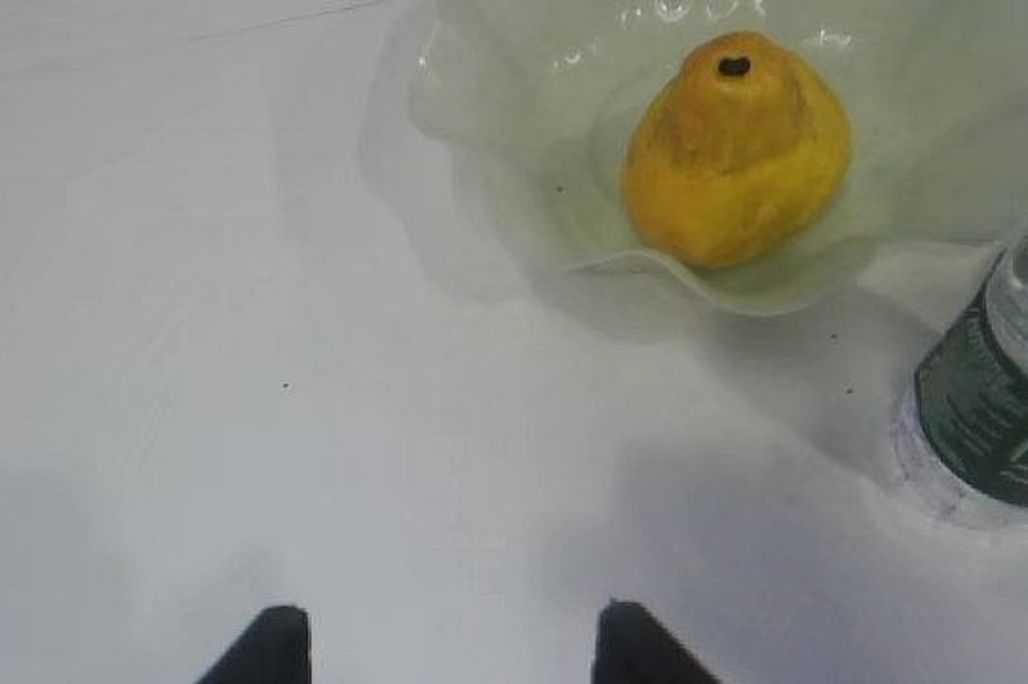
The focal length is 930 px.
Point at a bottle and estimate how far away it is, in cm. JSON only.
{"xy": [966, 436], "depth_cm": 25.7}
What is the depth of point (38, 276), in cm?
38.5
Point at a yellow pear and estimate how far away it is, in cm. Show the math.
Pixel: (738, 162)
Edges: (656, 101), (815, 215)
Size in the image = sqrt((815 - 656)**2 + (215 - 101)**2) = 196 px
Actual size ~ 6.6 cm
Depth = focal length * actual size / size in the image = 930 * 6.6 / 196 = 31.3 cm
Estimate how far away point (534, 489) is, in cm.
31.6
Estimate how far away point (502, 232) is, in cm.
30.5
